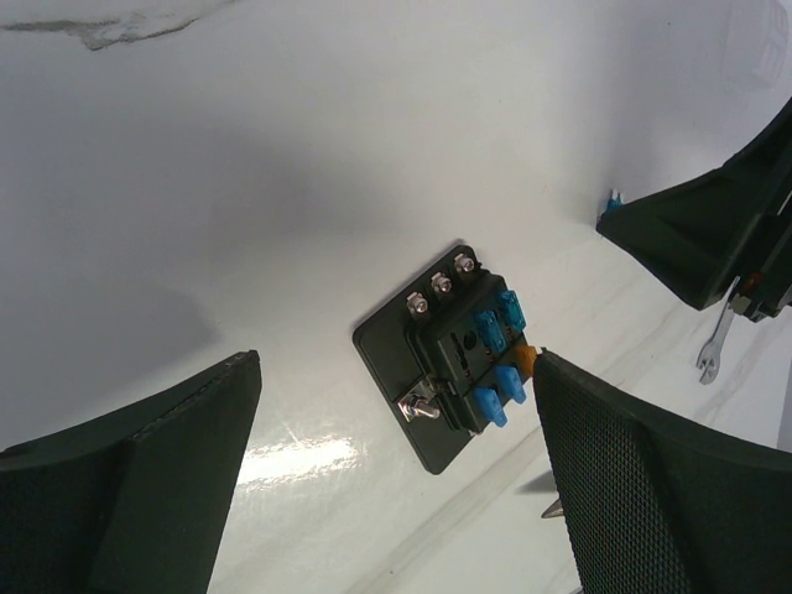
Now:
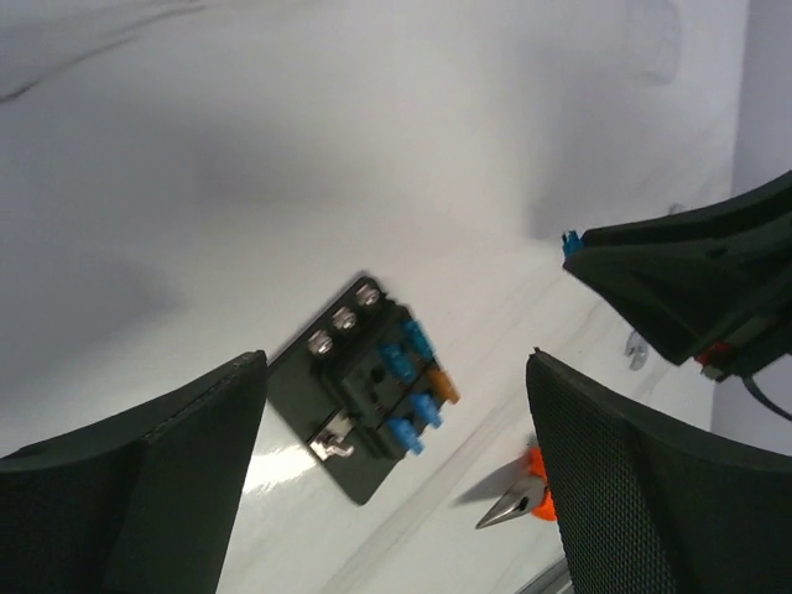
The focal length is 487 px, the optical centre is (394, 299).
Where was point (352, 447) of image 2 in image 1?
[437, 411]
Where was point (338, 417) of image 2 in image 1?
[423, 382]
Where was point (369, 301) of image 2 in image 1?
[465, 268]
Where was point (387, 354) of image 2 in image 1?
[482, 320]
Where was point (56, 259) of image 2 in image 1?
[191, 192]
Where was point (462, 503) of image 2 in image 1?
[529, 490]
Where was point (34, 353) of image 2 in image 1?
[165, 277]
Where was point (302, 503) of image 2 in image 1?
[381, 463]
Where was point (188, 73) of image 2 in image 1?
[319, 31]
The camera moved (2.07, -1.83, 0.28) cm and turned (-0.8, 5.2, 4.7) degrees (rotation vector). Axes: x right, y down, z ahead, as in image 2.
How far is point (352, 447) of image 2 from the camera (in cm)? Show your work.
In image 1: (437, 411)
Lens distortion: small
With the camera's turn undone = (437, 411) rotated by (0.8, -5.2, -4.7) degrees = (401, 401)
Disparity in x = 401 - 352 = 49 px
Pixels from centre = 401 - 394 = 7 px
Depth = (focal length × move right - pixels from centre × move ahead) / disparity = (487 × 2.07 - 7 × 0.28) / 49 = (1008.09 - 1.96) / 49 = 1006.13 / 49 = 20.5 cm
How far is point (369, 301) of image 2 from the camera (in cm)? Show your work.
In image 1: (465, 268)
Lens distortion: small
With the camera's turn undone = (465, 268) rotated by (0.8, -5.2, -4.7) degrees = (417, 258)
Disparity in x = 417 - 369 = 48 px
Pixels from centre = 417 - 394 = 23 px
Depth = (focal length × move right - pixels from centre × move ahead) / disparity = (487 × 2.07 - 23 × 0.28) / 48 = (1008.09 - 6.44) / 48 = 1001.65 / 48 = 20.9 cm
